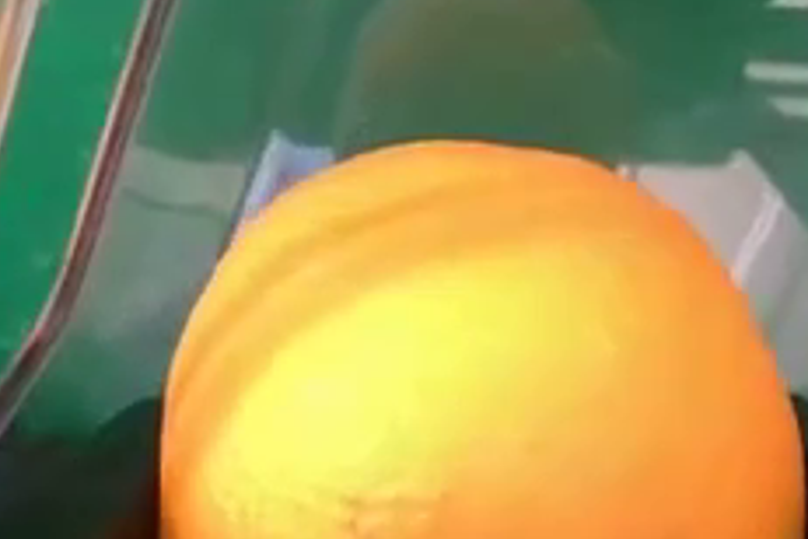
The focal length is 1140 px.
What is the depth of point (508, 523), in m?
0.077
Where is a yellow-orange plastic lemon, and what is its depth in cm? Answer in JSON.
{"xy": [484, 439], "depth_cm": 7.7}
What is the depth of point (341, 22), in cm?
15.6
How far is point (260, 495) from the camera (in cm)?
7.9
